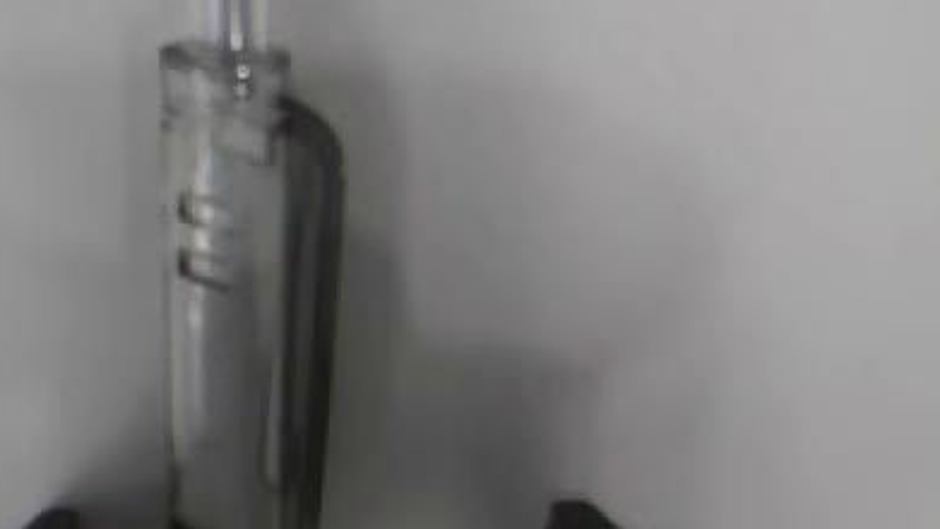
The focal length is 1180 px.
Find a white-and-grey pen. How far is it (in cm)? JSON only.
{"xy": [253, 164], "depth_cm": 9.7}
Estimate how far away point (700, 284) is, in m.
0.113
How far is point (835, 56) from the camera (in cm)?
10.6
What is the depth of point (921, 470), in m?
0.122
